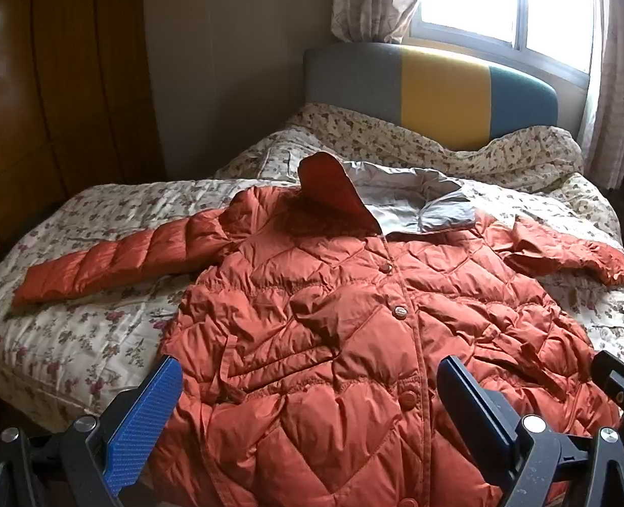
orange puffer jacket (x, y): <361, 339>
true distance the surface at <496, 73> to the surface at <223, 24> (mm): 1314
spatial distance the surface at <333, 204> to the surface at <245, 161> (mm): 563
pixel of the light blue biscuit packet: No light blue biscuit packet in this image
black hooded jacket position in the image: Black hooded jacket not found
